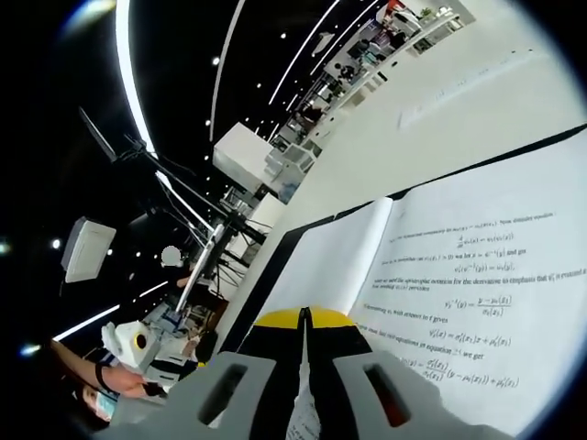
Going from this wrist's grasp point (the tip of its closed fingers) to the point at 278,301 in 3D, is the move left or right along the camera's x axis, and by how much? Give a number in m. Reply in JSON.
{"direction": "left", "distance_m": 0.032}

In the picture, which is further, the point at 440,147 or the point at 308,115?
the point at 308,115

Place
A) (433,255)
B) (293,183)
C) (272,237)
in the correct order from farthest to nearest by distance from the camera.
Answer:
(293,183) > (272,237) > (433,255)

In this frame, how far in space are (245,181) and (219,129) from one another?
1.49 meters

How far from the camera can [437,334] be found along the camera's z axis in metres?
0.05

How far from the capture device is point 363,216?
167 mm

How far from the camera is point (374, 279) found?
4.14 inches

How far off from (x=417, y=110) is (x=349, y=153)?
0.18 metres

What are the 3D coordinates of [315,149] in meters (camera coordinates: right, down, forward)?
(0.239, -1.241, 3.078)

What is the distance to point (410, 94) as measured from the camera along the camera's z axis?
270 millimetres

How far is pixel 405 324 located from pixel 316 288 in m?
0.10

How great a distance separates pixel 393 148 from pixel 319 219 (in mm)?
146

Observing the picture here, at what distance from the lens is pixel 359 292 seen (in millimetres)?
109

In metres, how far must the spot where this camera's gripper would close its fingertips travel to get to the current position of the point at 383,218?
0.09

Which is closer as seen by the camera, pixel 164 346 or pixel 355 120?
pixel 164 346

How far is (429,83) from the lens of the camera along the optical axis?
8.59 inches

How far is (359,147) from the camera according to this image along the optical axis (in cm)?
34.5

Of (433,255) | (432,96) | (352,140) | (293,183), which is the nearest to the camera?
(433,255)

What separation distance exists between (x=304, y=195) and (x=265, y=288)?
257mm

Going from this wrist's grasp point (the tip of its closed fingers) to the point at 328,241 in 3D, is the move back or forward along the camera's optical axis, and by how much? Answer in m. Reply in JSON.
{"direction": "forward", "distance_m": 0.080}

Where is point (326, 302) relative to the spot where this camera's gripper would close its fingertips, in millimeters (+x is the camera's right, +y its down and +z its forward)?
(14, -3, 11)

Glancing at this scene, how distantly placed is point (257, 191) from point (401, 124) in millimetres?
4499

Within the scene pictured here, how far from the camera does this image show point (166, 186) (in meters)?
0.44

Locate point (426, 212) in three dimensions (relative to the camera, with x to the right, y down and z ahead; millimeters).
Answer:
(72, -7, 96)

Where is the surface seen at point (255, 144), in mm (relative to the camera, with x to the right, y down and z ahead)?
(-1127, -1943, 4361)

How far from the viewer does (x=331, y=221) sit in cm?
24.4
